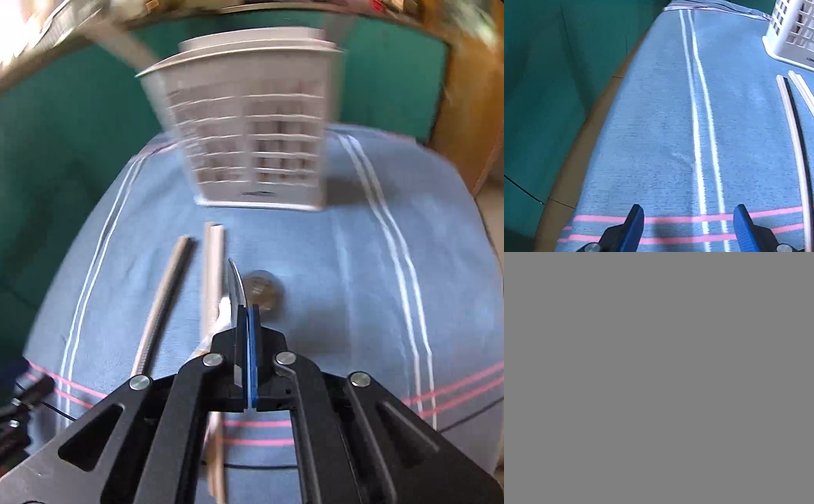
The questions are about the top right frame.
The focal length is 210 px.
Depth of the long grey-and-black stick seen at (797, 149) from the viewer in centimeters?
16.9
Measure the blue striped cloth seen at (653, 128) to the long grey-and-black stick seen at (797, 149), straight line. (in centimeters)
13.6
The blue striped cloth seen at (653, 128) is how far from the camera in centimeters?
18.2
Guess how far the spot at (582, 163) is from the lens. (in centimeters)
68.7
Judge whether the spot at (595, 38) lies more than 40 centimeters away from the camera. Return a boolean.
True
